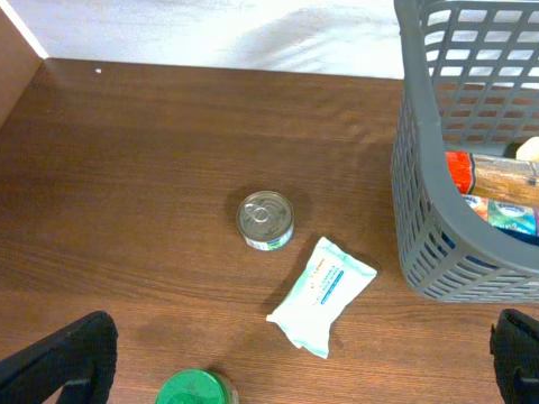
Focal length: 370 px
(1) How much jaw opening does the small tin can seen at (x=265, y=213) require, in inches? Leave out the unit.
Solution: 2.9
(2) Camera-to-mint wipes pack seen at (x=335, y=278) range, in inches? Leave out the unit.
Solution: 17.7
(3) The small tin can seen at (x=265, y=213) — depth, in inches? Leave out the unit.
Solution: 19.1
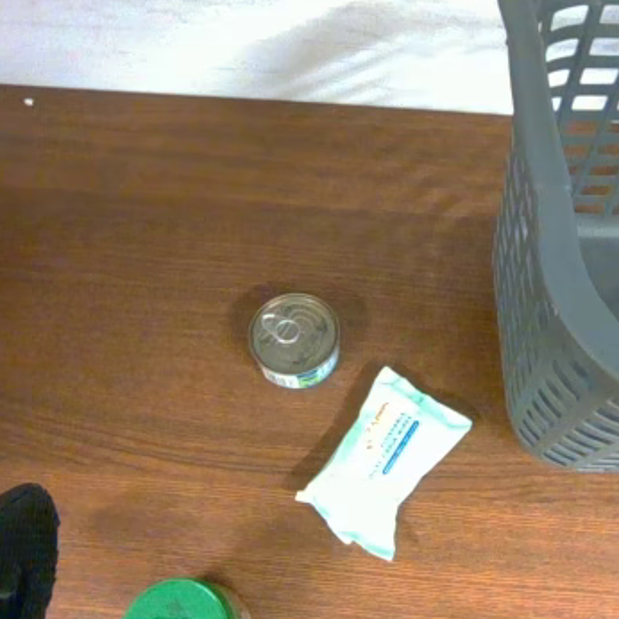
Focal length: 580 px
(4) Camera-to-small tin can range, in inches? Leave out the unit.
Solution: 19.1
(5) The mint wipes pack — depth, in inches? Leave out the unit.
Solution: 17.7
